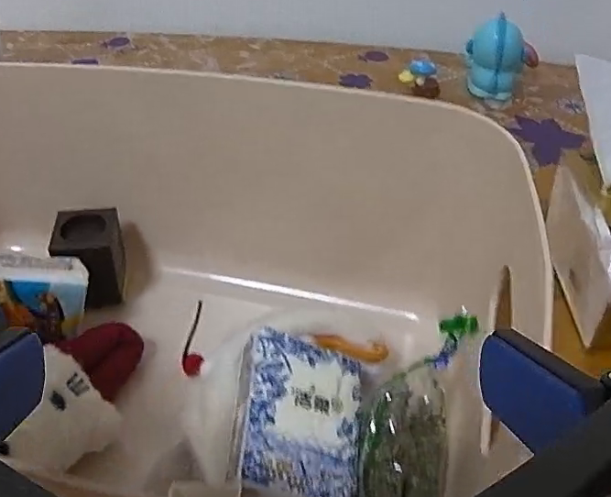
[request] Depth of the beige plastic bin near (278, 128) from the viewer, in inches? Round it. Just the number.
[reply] 12
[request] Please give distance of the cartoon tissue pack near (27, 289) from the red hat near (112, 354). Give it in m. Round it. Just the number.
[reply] 0.05
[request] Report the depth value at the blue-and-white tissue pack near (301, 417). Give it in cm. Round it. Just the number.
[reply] 24
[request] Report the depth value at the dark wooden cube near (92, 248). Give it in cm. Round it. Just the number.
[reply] 32
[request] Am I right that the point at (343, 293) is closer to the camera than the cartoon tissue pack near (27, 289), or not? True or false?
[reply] False
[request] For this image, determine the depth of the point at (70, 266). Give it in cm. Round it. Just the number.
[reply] 31
